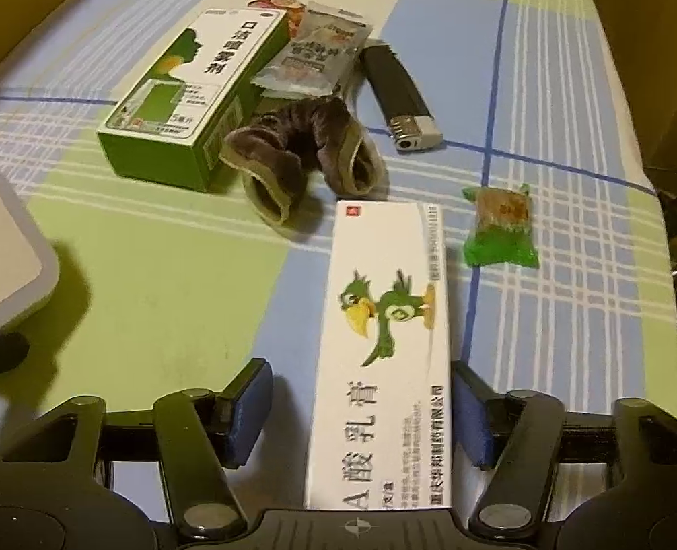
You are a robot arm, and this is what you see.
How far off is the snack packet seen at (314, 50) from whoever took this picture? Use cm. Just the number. 24.4
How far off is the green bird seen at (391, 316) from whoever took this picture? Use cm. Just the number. 15.2
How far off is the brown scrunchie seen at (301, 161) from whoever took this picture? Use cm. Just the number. 19.7
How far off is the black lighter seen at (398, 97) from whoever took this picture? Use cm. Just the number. 24.4
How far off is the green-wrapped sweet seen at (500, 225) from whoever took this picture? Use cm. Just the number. 19.4
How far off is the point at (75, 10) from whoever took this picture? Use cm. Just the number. 34.8
